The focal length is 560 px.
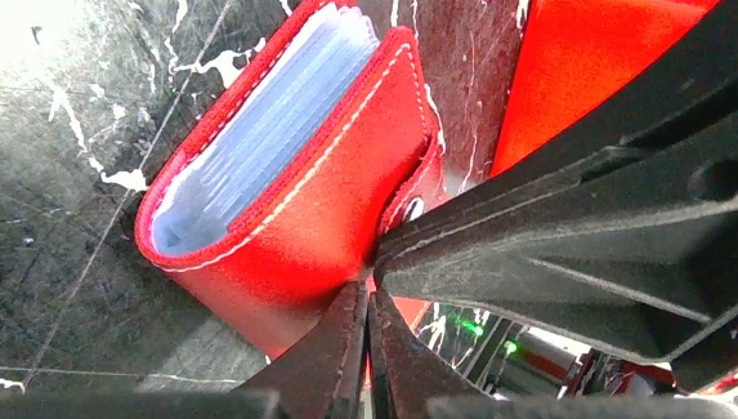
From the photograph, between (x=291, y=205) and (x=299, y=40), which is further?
(x=299, y=40)

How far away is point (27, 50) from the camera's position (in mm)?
83

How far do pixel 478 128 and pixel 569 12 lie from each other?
0.063m

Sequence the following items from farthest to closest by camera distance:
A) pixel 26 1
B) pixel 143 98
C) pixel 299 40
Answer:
pixel 299 40
pixel 143 98
pixel 26 1

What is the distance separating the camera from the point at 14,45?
3.21 inches

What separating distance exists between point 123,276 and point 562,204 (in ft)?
0.307

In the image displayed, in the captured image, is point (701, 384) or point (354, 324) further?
point (701, 384)

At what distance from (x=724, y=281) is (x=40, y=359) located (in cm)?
14.5

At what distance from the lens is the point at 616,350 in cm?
14.5

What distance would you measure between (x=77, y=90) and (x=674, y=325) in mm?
145

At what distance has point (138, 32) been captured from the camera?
0.319 feet

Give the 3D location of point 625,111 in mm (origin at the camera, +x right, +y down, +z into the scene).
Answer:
(56, -21, 122)

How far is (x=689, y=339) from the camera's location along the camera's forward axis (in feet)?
0.449

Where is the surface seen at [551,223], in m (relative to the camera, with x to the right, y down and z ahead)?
(0.040, 0.003, 0.120)

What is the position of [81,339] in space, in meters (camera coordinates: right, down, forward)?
(-0.057, 0.026, 0.110)

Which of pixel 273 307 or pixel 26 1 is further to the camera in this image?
pixel 273 307

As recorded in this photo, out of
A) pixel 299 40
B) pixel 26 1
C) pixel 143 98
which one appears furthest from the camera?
pixel 299 40

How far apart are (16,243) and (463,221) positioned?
9.1 cm

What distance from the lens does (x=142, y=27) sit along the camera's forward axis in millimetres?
98

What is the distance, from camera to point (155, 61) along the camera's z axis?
10.2cm

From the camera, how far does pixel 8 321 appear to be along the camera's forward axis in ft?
0.313

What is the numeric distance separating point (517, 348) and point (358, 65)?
16.05 inches

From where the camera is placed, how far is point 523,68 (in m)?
0.268
